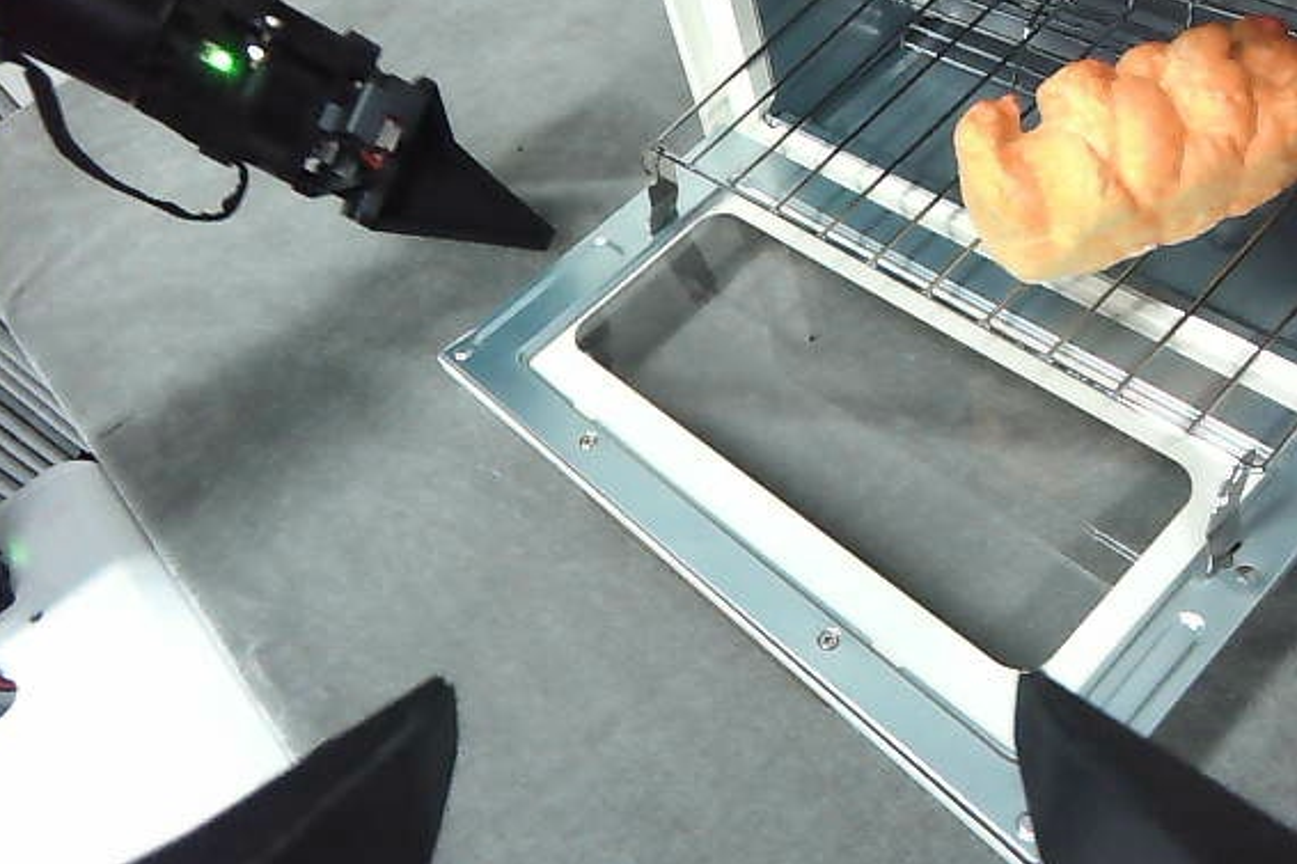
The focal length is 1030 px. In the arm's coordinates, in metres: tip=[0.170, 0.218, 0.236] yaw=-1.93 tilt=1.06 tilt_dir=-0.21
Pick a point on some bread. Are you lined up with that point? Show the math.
Bread: at (1162, 143)
Spot straight below the gripper: below the image
Error right in the image ~ 0.101 m
Error up in the image ~ 0.197 m
Image right, in the arm's axes = (cos(yaw), sin(yaw)) = (cos(-1.93), sin(-1.93)) = (-0.352, -0.936)
Image up, in the arm's axes = (-sin(yaw), cos(yaw)) = (0.936, -0.352)
Move = error right * image right + error up * image up = 0.101 * (-0.352, -0.936) + 0.197 * (0.936, -0.352) = (0.149, -0.164) m
New position = tip + move = (0.170, 0.218) + (0.149, -0.164) = (0.319, 0.054) m
Distance to move = sqrt(0.149**2 + (-0.164)**2) = 0.222 m
Lined up (within 0.02 m)? 0.222 >= 0.02, so no
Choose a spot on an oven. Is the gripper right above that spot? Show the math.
Oven: at (945, 475)
Spot straight below the gripper: below the image
Error right in the image ~ 0.028 m
Error up in the image ~ 0.181 m
Image right, in the arm's axes = (cos(yaw), sin(yaw)) = (cos(-1.93), sin(-1.93)) = (-0.352, -0.936)
Image up, in the arm's axes = (-sin(yaw), cos(yaw)) = (0.936, -0.352)
Move = error right * image right + error up * image up = 0.028 * (-0.352, -0.936) + 0.181 * (0.936, -0.352) = (0.160, -0.090) m
New position = tip + move = (0.170, 0.218) + (0.160, -0.090) = (0.330, 0.128) m
Distance to move = sqrt(0.160**2 + (-0.090)**2) = 0.184 m
Lined up (within 0.02 m)? 0.184 >= 0.02, so no
